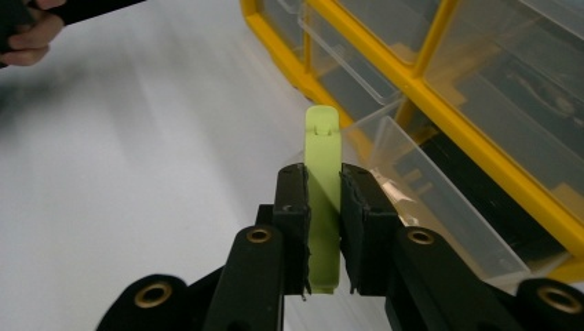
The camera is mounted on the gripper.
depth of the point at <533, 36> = 0.117 metres
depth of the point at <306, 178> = 0.087 metres
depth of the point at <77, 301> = 0.241 metres
